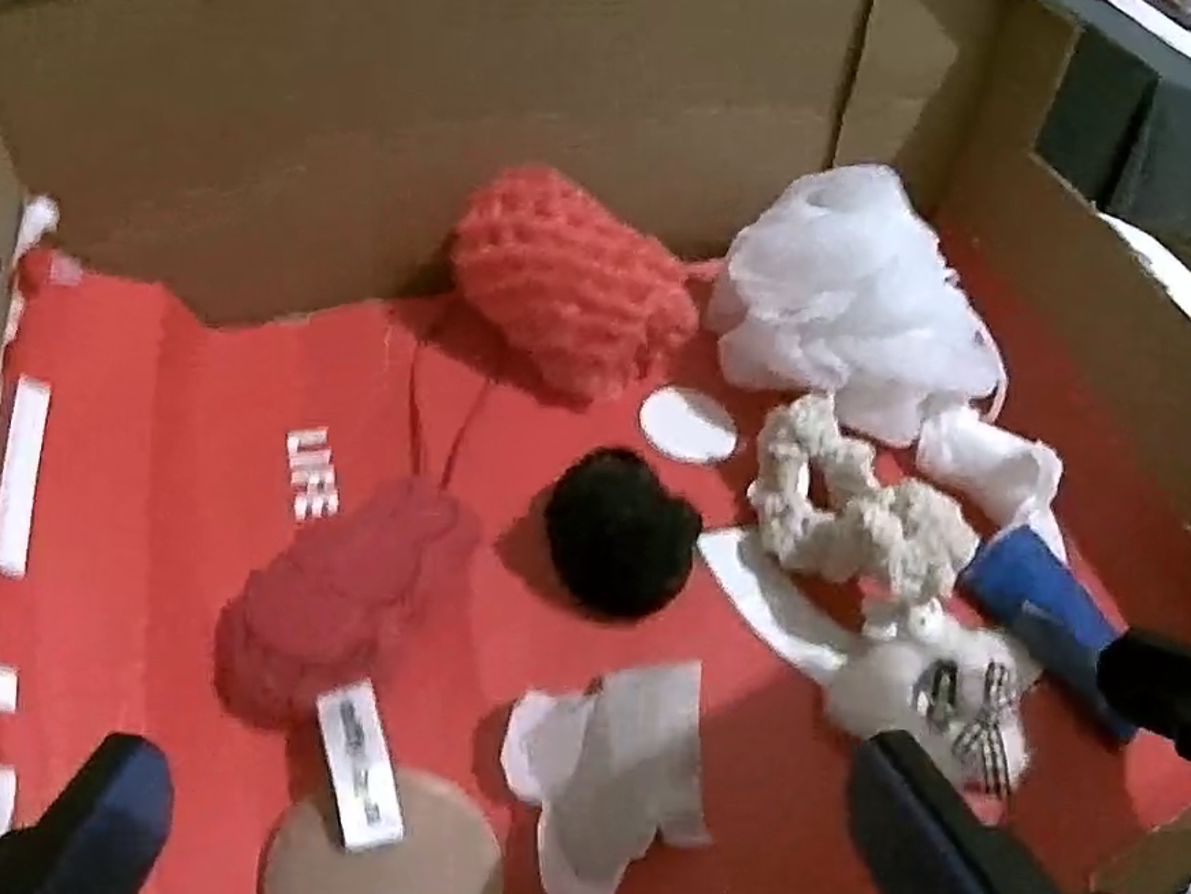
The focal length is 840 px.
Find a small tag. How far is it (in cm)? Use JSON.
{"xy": [360, 771], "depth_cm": 17.1}
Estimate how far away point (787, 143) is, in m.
0.273
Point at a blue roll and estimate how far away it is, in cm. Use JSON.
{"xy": [1046, 615], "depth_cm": 20.7}
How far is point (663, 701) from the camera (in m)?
0.188
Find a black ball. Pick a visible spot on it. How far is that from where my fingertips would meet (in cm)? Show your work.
Where the fingertips would meet: pixel (504, 721), depth: about 13.1 cm
Black ball: pixel (622, 533), depth: about 20.0 cm
Ahead = object depth - fingertip depth = 20.0 - 13.1 = 6.9 cm
Right of the fingertips: about 2.8 cm
Down from the fingertips: about -2.7 cm
Distance = sqrt(ahead^2 + right^2 + down^2) = sqrt(6.9^2 + 2.8^2 + (-2.7)^2) = 7.9 cm
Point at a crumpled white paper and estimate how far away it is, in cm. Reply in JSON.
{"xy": [622, 786], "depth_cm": 17.7}
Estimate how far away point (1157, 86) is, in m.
0.524
